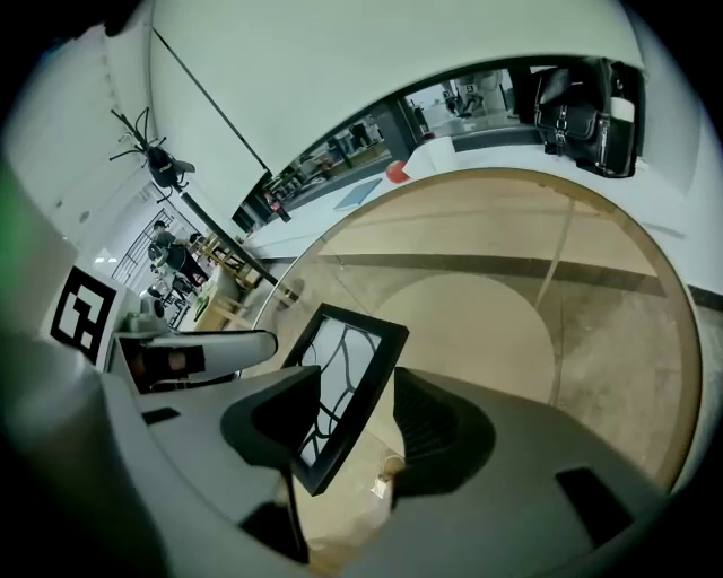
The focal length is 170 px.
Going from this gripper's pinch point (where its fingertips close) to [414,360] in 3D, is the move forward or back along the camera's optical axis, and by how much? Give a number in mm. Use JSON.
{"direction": "forward", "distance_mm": 267}

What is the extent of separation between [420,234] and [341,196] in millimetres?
580

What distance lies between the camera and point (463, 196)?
30.5cm

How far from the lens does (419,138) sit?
0.646 metres

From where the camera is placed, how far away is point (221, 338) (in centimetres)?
10.7

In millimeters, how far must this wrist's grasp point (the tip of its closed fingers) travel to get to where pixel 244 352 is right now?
88

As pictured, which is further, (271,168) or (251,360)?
(271,168)

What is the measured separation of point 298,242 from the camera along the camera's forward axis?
45.30 inches

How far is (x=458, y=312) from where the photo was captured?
1.244 ft

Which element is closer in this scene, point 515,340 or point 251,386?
point 251,386

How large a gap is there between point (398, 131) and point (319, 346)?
0.759 m

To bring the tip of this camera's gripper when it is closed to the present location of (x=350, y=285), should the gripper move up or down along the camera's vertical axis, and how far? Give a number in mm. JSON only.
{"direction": "up", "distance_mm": 57}

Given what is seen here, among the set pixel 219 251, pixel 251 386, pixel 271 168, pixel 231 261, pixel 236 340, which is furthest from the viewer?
pixel 231 261

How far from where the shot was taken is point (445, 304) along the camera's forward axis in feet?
1.334

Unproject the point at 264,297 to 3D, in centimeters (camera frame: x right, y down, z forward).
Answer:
(-91.2, 10.6, 151.3)

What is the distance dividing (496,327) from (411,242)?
0.283m

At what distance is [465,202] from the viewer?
0.310 m

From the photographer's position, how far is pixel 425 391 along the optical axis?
2.54 inches

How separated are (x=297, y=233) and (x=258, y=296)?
978 mm

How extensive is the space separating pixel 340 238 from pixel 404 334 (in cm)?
33.2

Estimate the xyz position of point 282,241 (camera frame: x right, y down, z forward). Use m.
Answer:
(-0.614, -0.359, 1.268)

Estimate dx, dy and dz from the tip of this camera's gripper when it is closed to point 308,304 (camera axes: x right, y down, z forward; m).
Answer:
(-0.115, -0.011, 0.289)

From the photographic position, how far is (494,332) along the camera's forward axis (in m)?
0.306

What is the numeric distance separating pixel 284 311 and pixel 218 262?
2.080 m

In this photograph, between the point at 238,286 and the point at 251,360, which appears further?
the point at 238,286

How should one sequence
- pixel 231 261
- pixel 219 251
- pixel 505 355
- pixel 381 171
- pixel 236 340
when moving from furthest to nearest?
pixel 231 261
pixel 219 251
pixel 381 171
pixel 505 355
pixel 236 340

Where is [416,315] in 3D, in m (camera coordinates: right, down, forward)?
(0.146, 0.077, 0.435)
